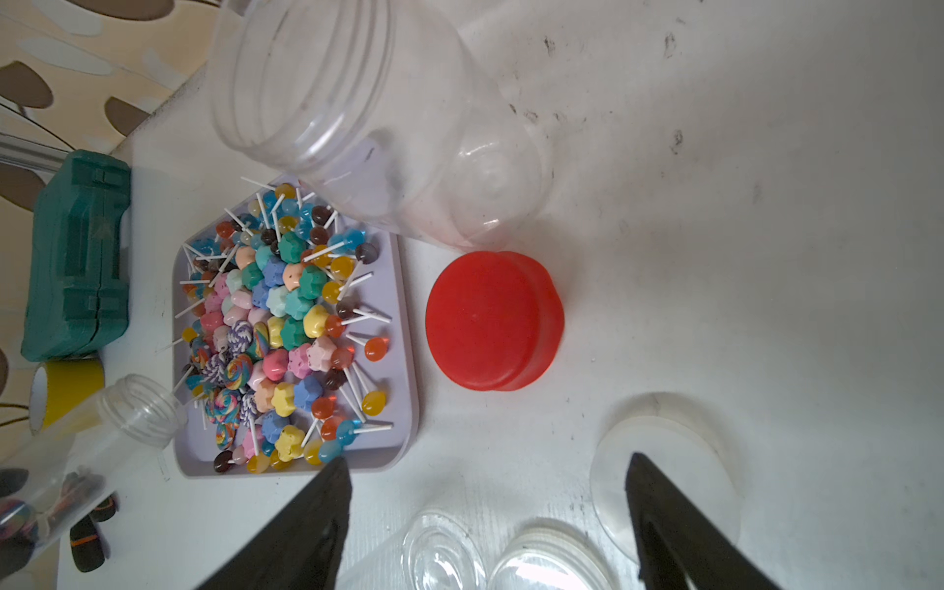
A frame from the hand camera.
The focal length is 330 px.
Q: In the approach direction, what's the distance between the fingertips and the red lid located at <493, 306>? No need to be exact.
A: That'd be 7 centimeters.
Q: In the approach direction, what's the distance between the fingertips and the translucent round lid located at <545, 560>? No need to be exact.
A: That'd be 3 centimeters.
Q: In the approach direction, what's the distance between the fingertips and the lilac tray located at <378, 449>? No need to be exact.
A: That'd be 9 centimeters.
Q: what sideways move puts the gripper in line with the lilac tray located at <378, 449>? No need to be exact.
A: Looks like 7 centimeters to the left.
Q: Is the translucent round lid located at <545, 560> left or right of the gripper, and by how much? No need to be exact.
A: 3 centimeters to the right, approximately.
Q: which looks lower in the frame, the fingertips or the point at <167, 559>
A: The point at <167, 559> is lower in the frame.
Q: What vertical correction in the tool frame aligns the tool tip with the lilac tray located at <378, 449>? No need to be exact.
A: Move the gripper 10 centimeters down.
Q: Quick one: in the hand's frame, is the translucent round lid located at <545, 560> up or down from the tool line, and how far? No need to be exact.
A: It's 10 centimeters down.
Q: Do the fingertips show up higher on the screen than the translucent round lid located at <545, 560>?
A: Yes.
